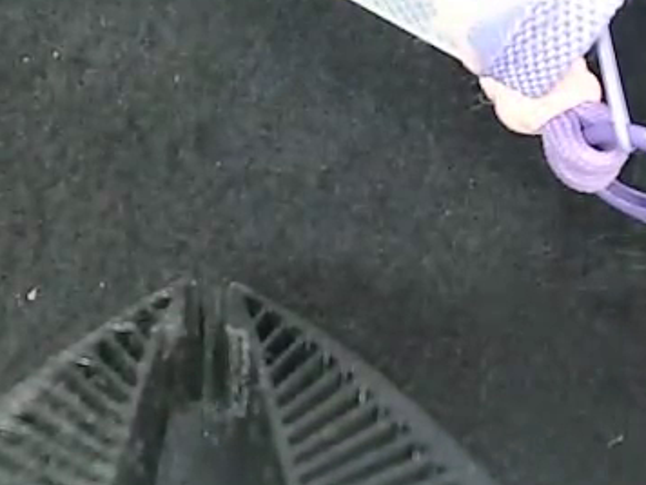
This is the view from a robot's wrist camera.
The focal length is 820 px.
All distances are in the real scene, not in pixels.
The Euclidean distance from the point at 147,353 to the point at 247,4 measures 6.4cm.
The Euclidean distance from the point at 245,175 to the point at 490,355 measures 5.1cm.
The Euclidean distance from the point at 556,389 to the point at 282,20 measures 7.8cm.
